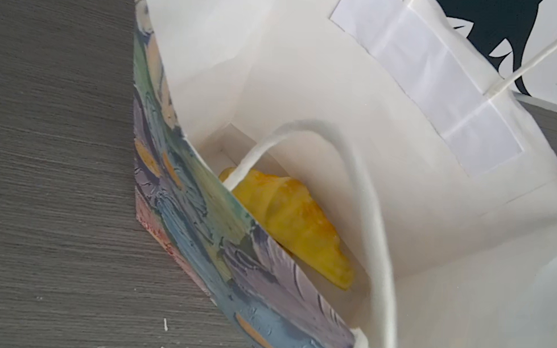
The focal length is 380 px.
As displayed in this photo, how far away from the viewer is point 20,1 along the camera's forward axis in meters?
0.440

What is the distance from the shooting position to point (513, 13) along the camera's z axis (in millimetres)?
519

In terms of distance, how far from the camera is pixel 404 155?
25.6 centimetres

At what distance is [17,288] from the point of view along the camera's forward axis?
1.099ft

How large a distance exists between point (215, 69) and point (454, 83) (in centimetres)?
14.8

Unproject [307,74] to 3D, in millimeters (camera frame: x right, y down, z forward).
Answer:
(22, -66, 271)

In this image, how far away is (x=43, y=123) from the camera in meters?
0.395

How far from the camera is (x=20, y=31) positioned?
0.426 m

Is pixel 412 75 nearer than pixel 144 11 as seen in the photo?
No

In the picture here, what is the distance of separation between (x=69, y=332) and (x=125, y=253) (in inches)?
2.82

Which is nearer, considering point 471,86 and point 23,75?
point 471,86

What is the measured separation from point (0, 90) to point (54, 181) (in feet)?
0.344

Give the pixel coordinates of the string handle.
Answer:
[378, 260]

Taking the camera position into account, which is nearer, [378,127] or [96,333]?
[378,127]

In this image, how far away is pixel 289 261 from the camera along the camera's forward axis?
136mm

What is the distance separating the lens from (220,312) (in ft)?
1.206

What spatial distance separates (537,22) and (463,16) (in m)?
0.110

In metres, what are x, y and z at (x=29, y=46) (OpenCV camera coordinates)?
(-0.258, -0.125, 0.423)
